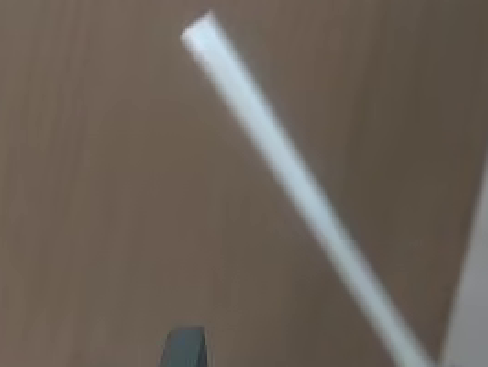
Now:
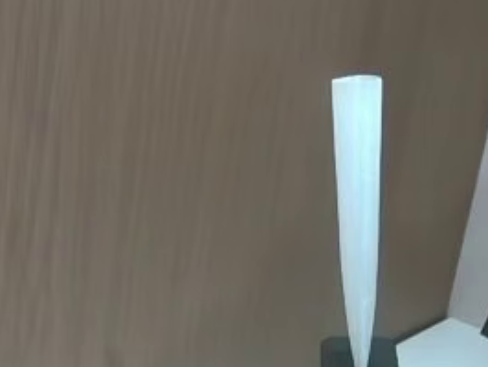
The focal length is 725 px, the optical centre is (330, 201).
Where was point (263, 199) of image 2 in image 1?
[247, 294]
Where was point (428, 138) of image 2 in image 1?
[406, 254]
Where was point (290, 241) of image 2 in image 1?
[271, 334]
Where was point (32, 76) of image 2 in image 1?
[61, 175]
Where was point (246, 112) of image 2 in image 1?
[236, 218]
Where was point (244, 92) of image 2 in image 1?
[236, 201]
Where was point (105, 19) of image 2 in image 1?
[123, 135]
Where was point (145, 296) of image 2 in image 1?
out of view
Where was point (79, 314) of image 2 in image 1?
out of view
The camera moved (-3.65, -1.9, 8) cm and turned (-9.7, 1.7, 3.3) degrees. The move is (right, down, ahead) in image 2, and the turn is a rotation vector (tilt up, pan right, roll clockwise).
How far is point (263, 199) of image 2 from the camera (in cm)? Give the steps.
Match in image 1: (247, 294)
Lens distortion: small
With the camera's turn undone = (247, 294) rotated by (9.7, -1.7, -3.3) degrees = (228, 176)
Disparity in x = 228 − 263 = -35 px
Pixels from centre = 228 − 330 = -102 px
Depth = (focal length × move right − pixels from centre × move ahead) / disparity = (725 × (-3.65) − (-102) × 8) / (-35) = (-2646.25 − (-816)) / (-35) = -1830.25 / (-35) = 52.3 cm
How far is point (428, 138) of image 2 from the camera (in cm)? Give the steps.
Match in image 1: (406, 254)
Lens distortion: small
With the camera's turn undone = (406, 254) rotated by (9.7, -1.7, -3.3) degrees = (384, 127)
Disparity in x = 384 − 428 = -44 px
Pixels from centre = 384 − 330 = 54 px
Depth = (focal length × move right − pixels from centre × move ahead) / disparity = (725 × (-3.65) − 54 × 8) / (-44) = (-2646.25 − 432) / (-44) = -3078.25 / (-44) = 70.0 cm
